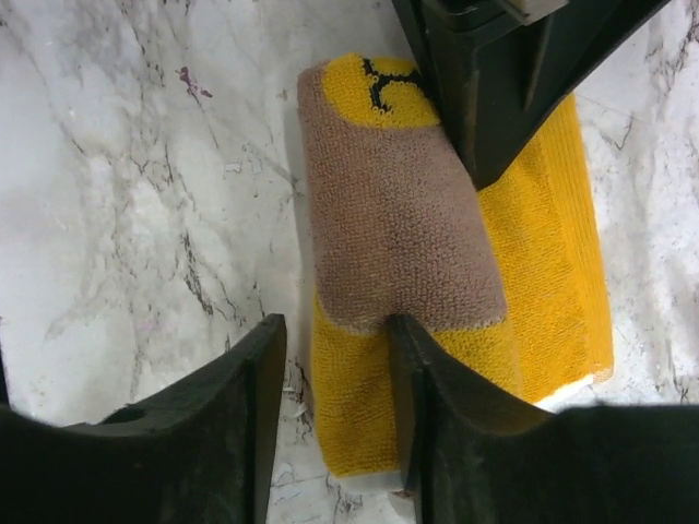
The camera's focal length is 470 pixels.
Input: The yellow cloth @ 535,352 would fall on which page of a book spread, left or right, if the image is printed mirrored?
Output: left
Input: If the image were rotated by four quarter turns, would the yellow cloth @ 535,352 sit on the right or left?
Output: right
Input: If the camera turned toward the towel @ 468,259 and badly overshot, from which edge of the view would the towel @ 468,259 leave, left or right?
Output: left
